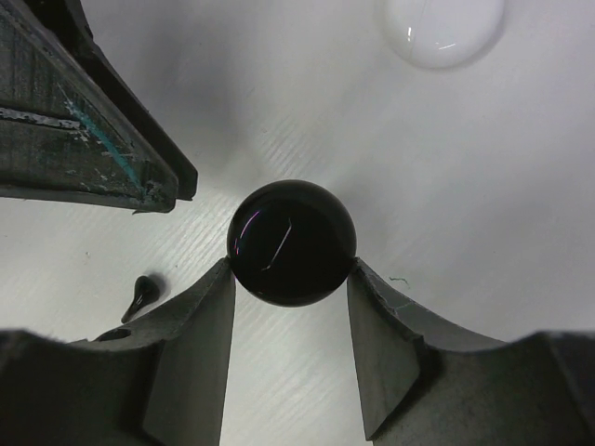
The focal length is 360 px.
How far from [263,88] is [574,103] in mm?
144

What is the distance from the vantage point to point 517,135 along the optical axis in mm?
165

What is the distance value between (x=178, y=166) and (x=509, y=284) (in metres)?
0.155

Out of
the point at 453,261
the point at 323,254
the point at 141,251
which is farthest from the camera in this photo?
the point at 141,251

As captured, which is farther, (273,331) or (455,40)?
(273,331)

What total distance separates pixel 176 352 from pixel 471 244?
0.148m

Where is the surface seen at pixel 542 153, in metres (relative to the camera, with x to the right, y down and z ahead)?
(0.111, -0.032, 0.163)

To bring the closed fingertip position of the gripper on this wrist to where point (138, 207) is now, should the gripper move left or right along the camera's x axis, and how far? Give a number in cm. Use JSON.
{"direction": "left", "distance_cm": 5.1}

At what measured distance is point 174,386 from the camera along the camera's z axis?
0.068 m

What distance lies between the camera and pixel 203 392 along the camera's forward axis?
0.289ft

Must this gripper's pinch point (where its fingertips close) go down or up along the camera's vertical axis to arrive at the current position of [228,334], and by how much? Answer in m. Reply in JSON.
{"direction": "down", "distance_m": 0.020}

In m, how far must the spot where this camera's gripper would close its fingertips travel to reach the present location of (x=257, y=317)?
0.059

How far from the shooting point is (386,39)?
0.568 ft

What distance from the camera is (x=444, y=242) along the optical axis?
0.174 m

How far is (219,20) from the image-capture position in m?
0.188

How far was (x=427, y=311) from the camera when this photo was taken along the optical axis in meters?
0.092

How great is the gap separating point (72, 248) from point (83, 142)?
0.422 ft

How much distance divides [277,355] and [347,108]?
0.133m

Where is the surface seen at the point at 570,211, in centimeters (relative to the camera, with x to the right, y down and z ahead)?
(12.4, -0.6, 16.3)

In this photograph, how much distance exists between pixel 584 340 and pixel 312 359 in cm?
16.8

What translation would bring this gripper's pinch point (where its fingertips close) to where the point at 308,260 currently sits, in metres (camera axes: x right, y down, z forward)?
(0.006, -0.004, -0.017)

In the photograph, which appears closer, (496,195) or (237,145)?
(496,195)

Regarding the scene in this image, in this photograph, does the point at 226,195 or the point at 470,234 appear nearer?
the point at 470,234

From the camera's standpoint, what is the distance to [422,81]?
0.562 feet

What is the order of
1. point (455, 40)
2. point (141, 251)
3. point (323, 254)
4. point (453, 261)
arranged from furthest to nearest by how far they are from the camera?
1. point (141, 251)
2. point (453, 261)
3. point (455, 40)
4. point (323, 254)

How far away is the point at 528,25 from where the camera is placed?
0.161 metres

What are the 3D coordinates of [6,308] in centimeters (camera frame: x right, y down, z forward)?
(-18.3, 5.3, 22.5)
